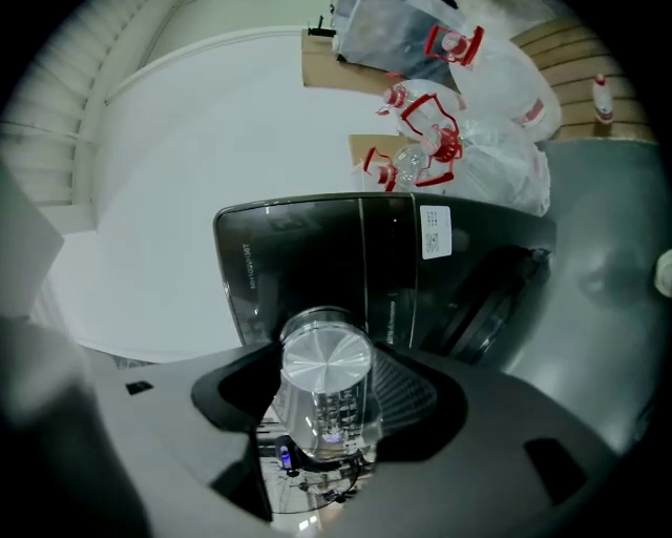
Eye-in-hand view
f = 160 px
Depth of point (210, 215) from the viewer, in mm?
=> 696 millimeters.
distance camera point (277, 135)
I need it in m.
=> 0.652 meters.
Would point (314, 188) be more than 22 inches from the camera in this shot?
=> Yes.
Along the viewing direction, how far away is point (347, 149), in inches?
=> 28.8 inches.
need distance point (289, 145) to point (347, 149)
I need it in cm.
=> 30.4 centimeters.
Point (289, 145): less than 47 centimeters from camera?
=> No.
